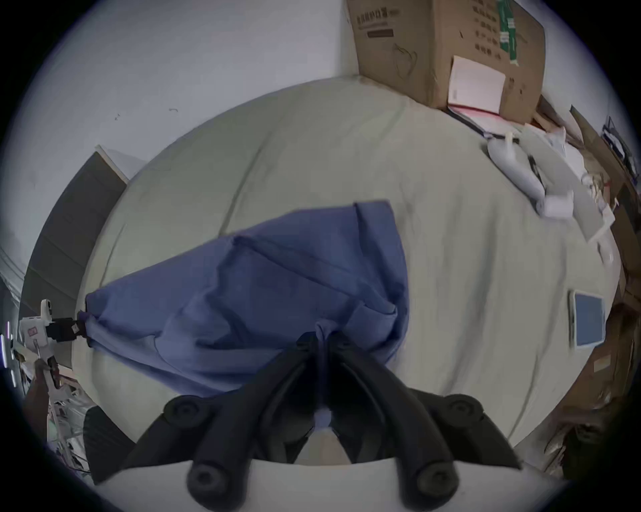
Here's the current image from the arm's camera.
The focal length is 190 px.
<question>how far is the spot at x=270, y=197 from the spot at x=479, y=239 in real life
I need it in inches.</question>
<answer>My estimate is 9.9 inches.</answer>
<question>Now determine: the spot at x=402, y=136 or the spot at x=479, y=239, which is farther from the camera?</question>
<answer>The spot at x=402, y=136 is the farther one.</answer>
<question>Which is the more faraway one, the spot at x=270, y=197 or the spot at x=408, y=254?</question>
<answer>The spot at x=270, y=197, it's more distant.</answer>
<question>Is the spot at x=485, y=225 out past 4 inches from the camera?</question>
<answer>yes</answer>
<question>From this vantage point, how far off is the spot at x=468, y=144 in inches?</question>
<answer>The camera is 9.1 inches from the spot at x=468, y=144.</answer>
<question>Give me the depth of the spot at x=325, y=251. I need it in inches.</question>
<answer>Depth: 6.7 inches.</answer>
